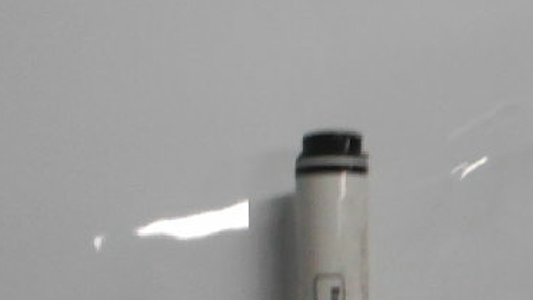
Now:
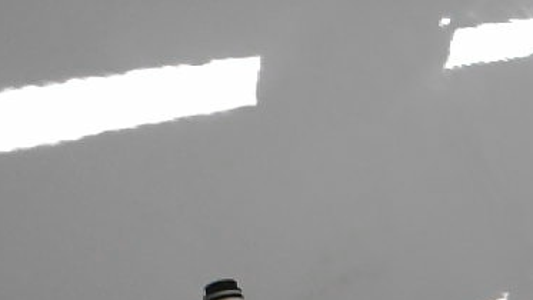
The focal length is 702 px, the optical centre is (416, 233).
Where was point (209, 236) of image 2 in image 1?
[326, 24]
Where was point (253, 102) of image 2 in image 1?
out of view
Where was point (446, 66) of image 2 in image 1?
out of view
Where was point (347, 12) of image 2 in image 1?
out of view
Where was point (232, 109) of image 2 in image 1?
out of view
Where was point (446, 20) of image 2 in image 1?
out of view
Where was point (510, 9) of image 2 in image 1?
out of view
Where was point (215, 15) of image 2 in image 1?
out of view
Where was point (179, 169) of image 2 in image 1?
out of view
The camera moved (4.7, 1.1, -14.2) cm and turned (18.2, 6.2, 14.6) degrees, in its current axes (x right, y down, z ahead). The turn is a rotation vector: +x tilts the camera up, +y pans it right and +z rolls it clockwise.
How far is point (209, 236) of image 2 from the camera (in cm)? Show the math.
In image 1: (326, 24)
Lens distortion: small
With the camera's turn undone = (326, 24) rotated by (-18.2, -6.2, -14.6) degrees = (231, 287)
Parallax in y = 287 − 236 = 51 px
Pixels from centre = 287 − 233 = 54 px
Depth = (focal length × move down − pixels from centre × move ahead) ÷ parallax = (702 × 1.1 − 54 × (-14.2)) ÷ 51 = (772.2 − (-766.8)) ÷ 51 = 1539 ÷ 51 = 30.2 cm
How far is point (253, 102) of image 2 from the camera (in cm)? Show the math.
In image 1: out of view, so can't triangulate
Depth by eye ≈ 34.6 cm
